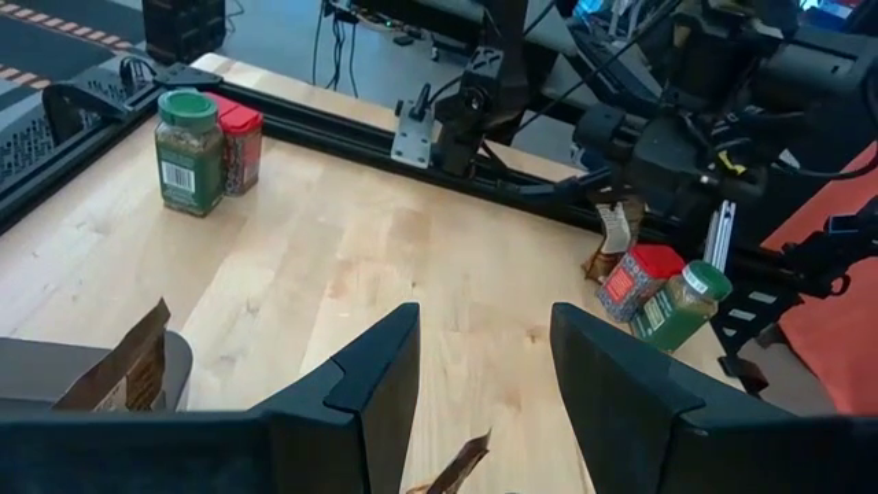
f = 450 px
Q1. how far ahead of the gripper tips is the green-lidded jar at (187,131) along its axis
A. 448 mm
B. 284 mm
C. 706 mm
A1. B

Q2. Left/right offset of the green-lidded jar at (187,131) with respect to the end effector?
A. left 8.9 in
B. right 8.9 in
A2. A

